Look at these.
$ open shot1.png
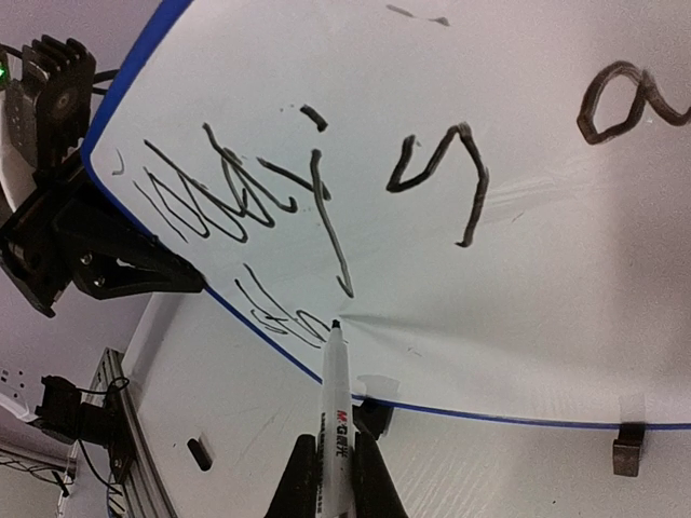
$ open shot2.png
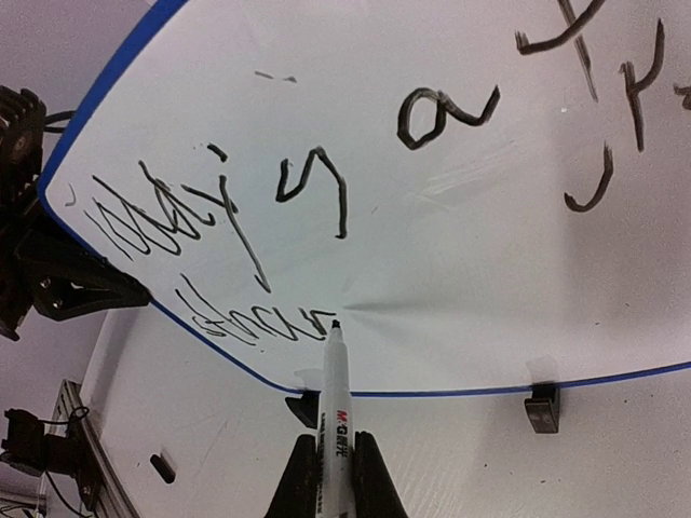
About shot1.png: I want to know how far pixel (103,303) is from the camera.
24.1 in
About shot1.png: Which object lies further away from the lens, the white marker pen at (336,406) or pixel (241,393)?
Pixel (241,393)
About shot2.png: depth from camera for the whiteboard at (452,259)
4.4 in
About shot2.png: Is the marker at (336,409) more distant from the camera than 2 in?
Yep
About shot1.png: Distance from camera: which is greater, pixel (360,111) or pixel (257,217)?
Pixel (257,217)
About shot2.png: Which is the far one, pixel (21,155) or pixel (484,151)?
Pixel (21,155)
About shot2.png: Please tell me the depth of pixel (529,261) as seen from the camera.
4.1 in
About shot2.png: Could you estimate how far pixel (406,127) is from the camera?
3.2 in
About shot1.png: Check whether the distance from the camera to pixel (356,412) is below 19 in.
Yep
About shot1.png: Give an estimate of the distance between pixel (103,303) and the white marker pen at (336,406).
26.7 in
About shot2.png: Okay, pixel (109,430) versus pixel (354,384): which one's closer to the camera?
Pixel (354,384)
